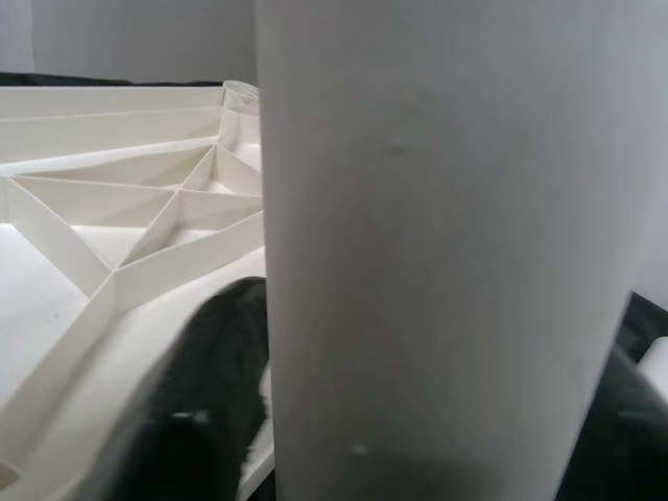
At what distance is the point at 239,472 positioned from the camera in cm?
6.8

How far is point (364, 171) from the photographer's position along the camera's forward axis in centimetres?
4.9

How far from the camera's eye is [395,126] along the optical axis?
4.7 centimetres

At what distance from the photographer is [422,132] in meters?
0.047

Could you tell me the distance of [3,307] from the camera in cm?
21.3

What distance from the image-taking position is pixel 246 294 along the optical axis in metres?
0.079

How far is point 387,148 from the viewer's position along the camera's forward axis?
0.048 m

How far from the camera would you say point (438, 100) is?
0.045 meters

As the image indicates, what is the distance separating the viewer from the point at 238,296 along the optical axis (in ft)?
0.256
